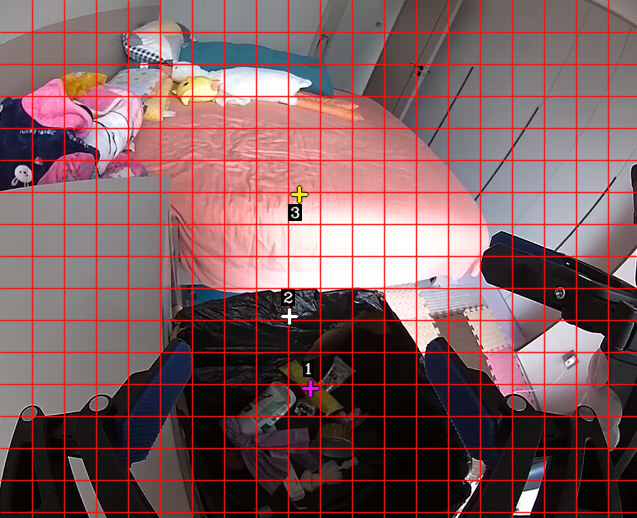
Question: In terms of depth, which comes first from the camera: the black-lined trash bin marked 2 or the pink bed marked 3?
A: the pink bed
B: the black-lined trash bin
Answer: B: the black-lined trash bin

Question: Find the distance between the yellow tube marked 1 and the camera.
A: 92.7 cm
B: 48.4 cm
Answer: B: 48.4 cm

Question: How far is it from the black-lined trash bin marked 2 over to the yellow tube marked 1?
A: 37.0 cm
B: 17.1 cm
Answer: B: 17.1 cm

